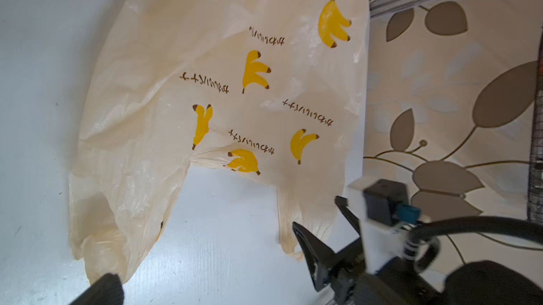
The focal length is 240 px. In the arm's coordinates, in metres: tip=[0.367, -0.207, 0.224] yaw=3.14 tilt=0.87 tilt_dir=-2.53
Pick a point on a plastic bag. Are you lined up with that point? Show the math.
Plastic bag: pixel (227, 83)
Going straight down, the gripper lands at: (116, 212)
Error right in the picture ≈ 0.135 m
Error up in the picture ≈ 0.126 m
Picture right, in the arm's axes = (cos(yaw), sin(yaw)) = (cos(3.14), sin(3.14)) = (-1.000, 0.002)
Picture up, in the arm's axes = (-sin(yaw), cos(yaw)) = (-0.002, -1.000)
Move = error right × picture right + error up × picture up = 0.135 × (-1.000, 0.002) + 0.126 × (-0.002, -1.000) = (-0.135, -0.126) m
New position = tip + move = (0.367, -0.207) + (-0.135, -0.126) = (0.232, -0.333) m
Length of the move = √((-0.135)² + (-0.126)²) = 0.185 m
Lined up (within 0.02 m)? 0.185 ≥ 0.02, so no
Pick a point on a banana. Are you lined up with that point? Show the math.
Banana: pixel (330, 22)
Going straight down, the gripper lands at: (116, 212)
Error right in the picture ≈ 0.268 m
Error up in the picture ≈ 0.217 m
Picture right, in the arm's axes = (cos(yaw), sin(yaw)) = (cos(3.14), sin(3.14)) = (-1.000, 0.002)
Picture up, in the arm's axes = (-sin(yaw), cos(yaw)) = (-0.002, -1.000)
Move = error right × picture right + error up × picture up = 0.268 × (-1.000, 0.002) + 0.217 × (-0.002, -1.000) = (-0.268, -0.216) m
New position = tip + move = (0.367, -0.207) + (-0.268, -0.216) = (0.099, -0.423) m
Length of the move = √((-0.268)² + (-0.216)²) = 0.344 m
Lined up (within 0.02 m)? 0.344 ≥ 0.02, so no
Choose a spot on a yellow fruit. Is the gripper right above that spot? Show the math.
Yellow fruit: pixel (203, 113)
Going straight down, the gripper lands at: (116, 212)
Error right in the picture ≈ 0.097 m
Error up in the picture ≈ 0.088 m
Picture right, in the arm's axes = (cos(yaw), sin(yaw)) = (cos(3.14), sin(3.14)) = (-1.000, 0.002)
Picture up, in the arm's axes = (-sin(yaw), cos(yaw)) = (-0.002, -1.000)
Move = error right × picture right + error up × picture up = 0.097 × (-1.000, 0.002) + 0.088 × (-0.002, -1.000) = (-0.097, -0.088) m
New position = tip + move = (0.367, -0.207) + (-0.097, -0.088) = (0.270, -0.295) m
Length of the move = √((-0.097)² + (-0.088)²) = 0.131 m
Lined up (within 0.02 m)? 0.131 ≥ 0.02, so no
